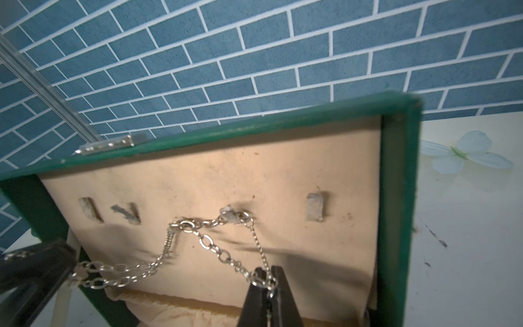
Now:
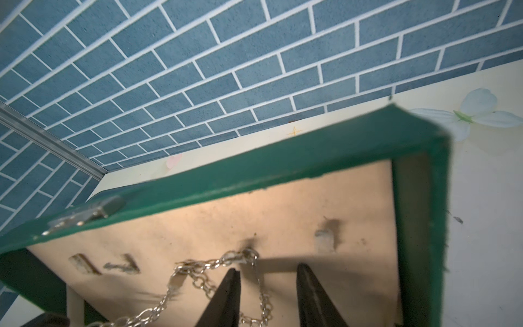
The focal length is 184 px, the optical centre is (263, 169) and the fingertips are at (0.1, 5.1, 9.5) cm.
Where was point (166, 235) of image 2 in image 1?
[173, 187]
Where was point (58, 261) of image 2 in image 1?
[67, 202]
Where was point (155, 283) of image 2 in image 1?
[153, 238]
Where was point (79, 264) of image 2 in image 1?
[86, 207]
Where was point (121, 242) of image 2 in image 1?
[131, 188]
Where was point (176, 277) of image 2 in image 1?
[175, 232]
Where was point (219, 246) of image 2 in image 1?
[219, 204]
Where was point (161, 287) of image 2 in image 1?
[159, 245]
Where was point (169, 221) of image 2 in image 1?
[178, 171]
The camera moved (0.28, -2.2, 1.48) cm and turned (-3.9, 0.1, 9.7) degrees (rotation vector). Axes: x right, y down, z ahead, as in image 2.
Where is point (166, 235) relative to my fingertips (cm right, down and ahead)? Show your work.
In image 1: (173, 187)
Lens distortion: small
With the camera's turn undone = (173, 187) rotated by (3.9, -0.1, -9.7) degrees = (176, 189)
Shift in y = 189 - 235 = -46 px
Pixels from centre = 189 - 169 = 20 px
Depth = (focal length * move down - pixels from centre * move ahead) / shift = (184 * (-2.2) - 20 * 1.48) / (-46) = (-404.8 - 29.6) / (-46) = -434.4 / (-46) = 9.4 cm
Right of the camera ~ -5.0 cm
Down from the camera ~ 3.2 cm
Offset = (right, down, depth) - fingertips = (-5.0, 3.2, 9.4) - (0.1, 5.1, 9.5) = (-5.1, -1.9, -0.1) cm
Between the fingers? no
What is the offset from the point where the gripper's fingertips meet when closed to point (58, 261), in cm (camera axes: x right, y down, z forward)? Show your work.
In image 1: (67, 202)
Lens distortion: small, but non-square pixels can throw off triangulation
Depth ~ 12.4 cm
Right of the camera ~ -14.0 cm
Down from the camera ~ 5.8 cm
Offset = (right, down, depth) - fingertips = (-14.0, 5.8, 12.4) - (0.1, 5.1, 9.5) = (-14.1, 0.7, 2.9) cm
Between the fingers? no
